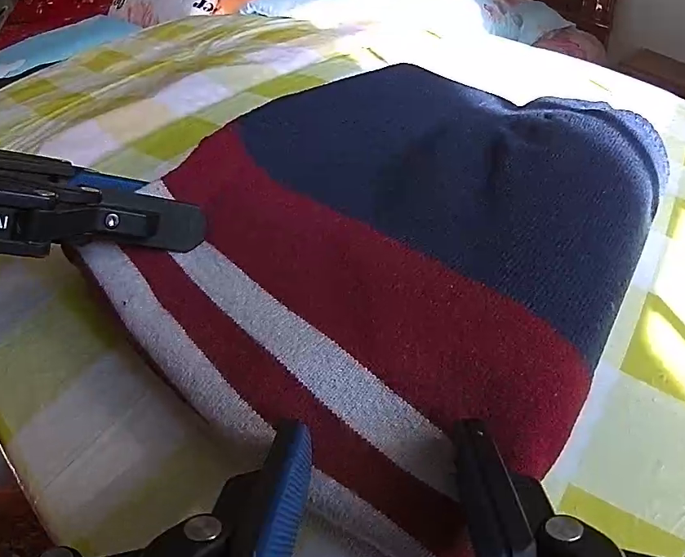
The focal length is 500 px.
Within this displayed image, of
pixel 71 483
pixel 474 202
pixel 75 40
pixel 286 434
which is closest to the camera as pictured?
pixel 286 434

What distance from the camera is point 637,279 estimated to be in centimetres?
20.7

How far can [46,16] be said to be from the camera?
1.628 m

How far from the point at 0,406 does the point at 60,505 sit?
61 millimetres

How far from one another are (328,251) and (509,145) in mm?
94

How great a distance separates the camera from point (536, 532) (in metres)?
0.073

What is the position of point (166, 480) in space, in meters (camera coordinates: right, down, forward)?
(-0.059, 0.065, 0.148)

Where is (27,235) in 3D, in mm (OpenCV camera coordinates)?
(-110, -16, 149)

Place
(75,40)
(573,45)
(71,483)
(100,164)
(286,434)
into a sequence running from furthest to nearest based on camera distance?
(573,45), (75,40), (100,164), (71,483), (286,434)

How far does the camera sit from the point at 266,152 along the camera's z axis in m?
0.227

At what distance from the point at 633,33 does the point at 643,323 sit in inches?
65.71

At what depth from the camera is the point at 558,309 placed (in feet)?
0.483

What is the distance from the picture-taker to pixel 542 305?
0.148 meters

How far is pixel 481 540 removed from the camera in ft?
0.263

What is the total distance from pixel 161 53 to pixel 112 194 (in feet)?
1.423

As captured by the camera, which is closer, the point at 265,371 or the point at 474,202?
the point at 265,371

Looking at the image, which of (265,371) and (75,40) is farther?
(75,40)

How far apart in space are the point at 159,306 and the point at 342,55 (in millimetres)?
362

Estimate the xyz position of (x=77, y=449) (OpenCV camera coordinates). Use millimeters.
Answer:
(-97, 60, 155)

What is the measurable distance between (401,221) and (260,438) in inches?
3.62

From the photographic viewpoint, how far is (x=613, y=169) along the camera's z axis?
185mm

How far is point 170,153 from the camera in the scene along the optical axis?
0.312 m

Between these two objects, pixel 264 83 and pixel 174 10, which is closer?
pixel 264 83
